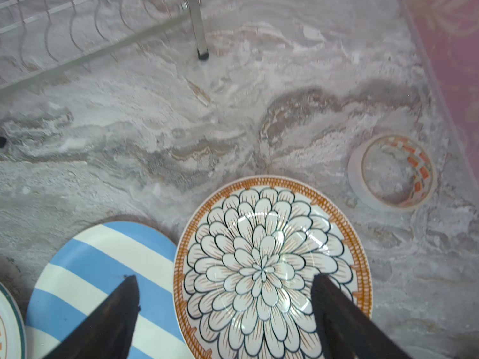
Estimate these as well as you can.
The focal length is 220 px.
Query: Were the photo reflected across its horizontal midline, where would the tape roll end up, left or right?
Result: Right.
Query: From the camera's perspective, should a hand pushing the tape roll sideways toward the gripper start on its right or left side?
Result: Right.
